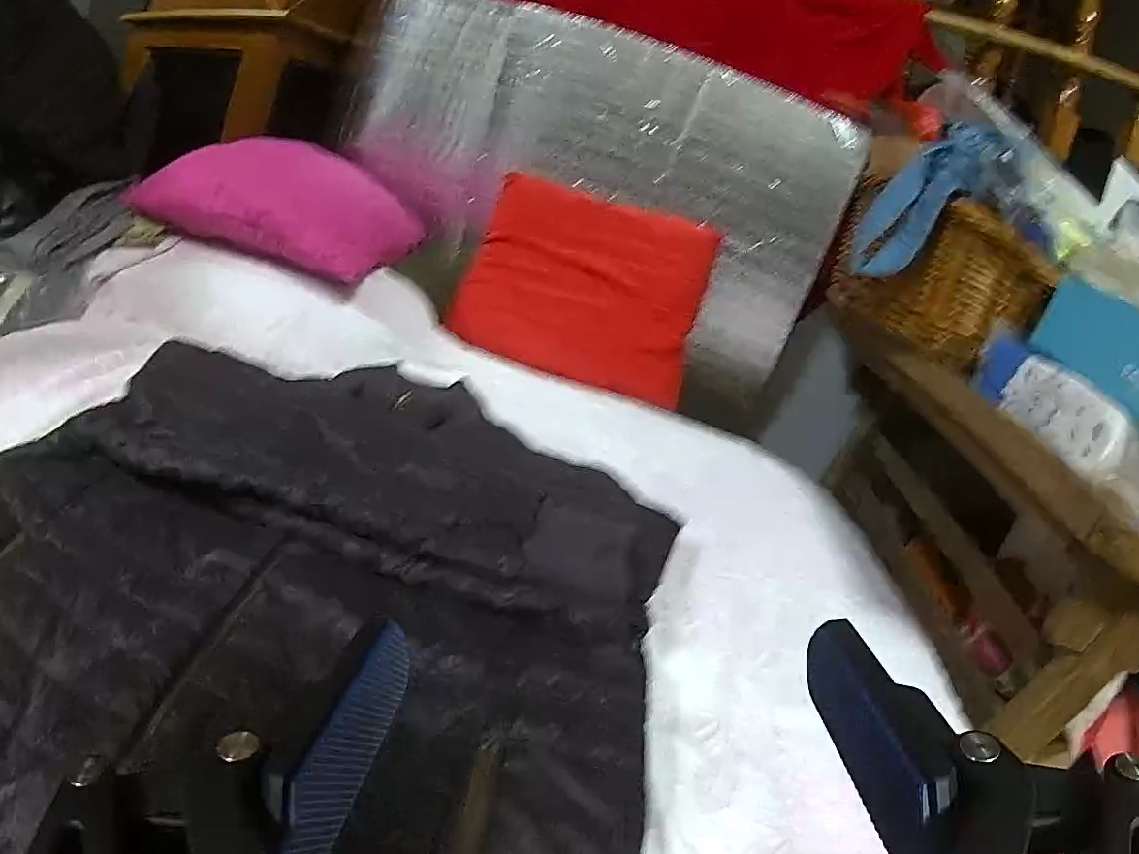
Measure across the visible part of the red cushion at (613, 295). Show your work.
True size ≈ 38.4 cm
Endpoints: (476, 255), (694, 319)
Apparent size = √((694 − 476)² + (319 − 255)²) = 227 px
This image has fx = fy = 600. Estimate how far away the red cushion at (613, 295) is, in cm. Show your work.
Depth = focal length × true size / apparent size = 600 × 38.4 / 227 = 101.5 cm
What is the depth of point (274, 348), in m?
0.640
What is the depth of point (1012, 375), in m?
0.569
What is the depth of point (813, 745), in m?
0.395
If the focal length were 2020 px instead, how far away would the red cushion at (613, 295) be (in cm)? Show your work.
Depth = focal length × true size / apparent size = 2020 × 38.4 / 227 = 341.7 cm
